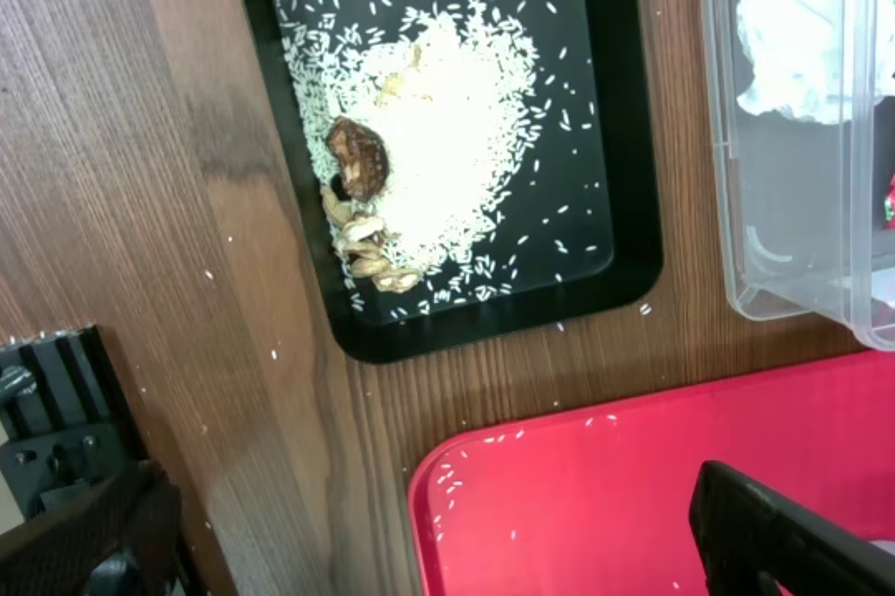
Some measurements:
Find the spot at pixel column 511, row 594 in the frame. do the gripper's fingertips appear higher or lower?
higher
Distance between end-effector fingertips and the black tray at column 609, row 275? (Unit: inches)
10.7
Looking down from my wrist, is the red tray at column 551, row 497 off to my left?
no
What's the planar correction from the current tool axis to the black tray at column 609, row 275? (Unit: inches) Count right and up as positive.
4.3, -2.5
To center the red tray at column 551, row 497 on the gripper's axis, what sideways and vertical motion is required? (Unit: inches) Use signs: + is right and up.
3.2, -8.7
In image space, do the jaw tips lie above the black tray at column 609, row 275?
no
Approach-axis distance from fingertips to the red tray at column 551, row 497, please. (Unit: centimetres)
20.9
